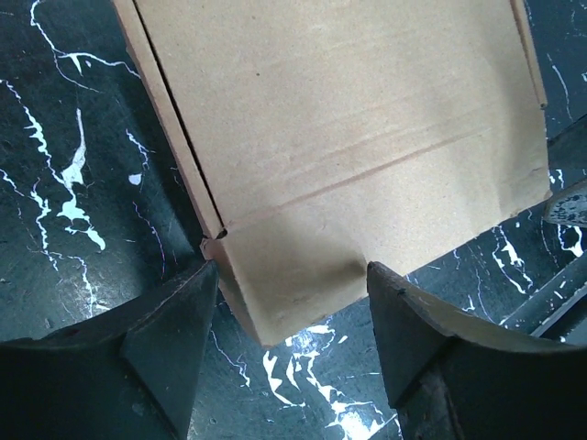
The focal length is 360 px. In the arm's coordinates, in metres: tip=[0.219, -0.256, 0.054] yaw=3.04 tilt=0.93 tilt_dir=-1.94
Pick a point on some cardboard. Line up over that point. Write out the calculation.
Cardboard: pixel (347, 133)
Spot straight below the gripper: (290, 269)
Gap right in the picture ≈ 0.020 m
Gap up in the picture ≈ 0.056 m
Picture right, in the arm's axes = (cos(yaw), sin(yaw)) = (cos(3.04), sin(3.04)) = (-0.995, 0.101)
Picture up, in the arm's axes = (-sin(yaw), cos(yaw)) = (-0.101, -0.995)
Move = gap right * picture right + gap up * picture up = 0.020 * (-0.995, 0.101) + 0.056 * (-0.101, -0.995) = (-0.026, -0.054) m
Goal = tip + move = (0.219, -0.256) + (-0.026, -0.054) = (0.193, -0.310) m
Distance to move = sqrt((-0.026)^2 + (-0.054)^2) = 0.060 m
Lined up to begin with (within 0.02 m)? 0.060 >= 0.02, so no
